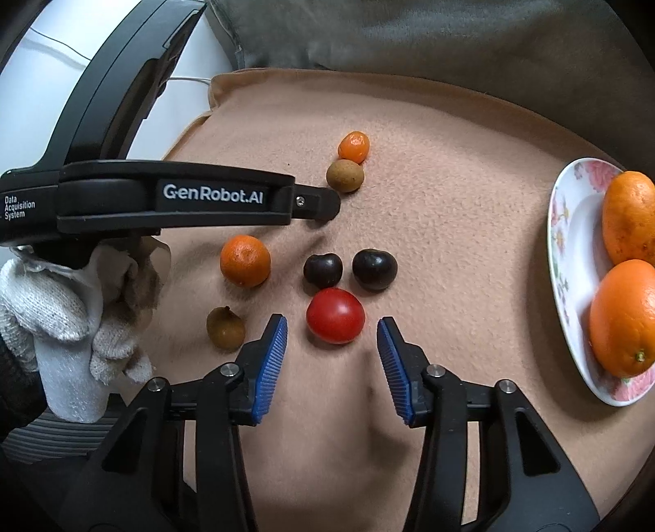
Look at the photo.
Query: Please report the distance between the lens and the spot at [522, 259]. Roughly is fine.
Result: 13 cm
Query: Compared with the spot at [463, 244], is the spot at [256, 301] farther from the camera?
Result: yes
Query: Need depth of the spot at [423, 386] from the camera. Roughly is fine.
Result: 7 cm
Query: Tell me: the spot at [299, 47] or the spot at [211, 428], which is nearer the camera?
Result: the spot at [211, 428]
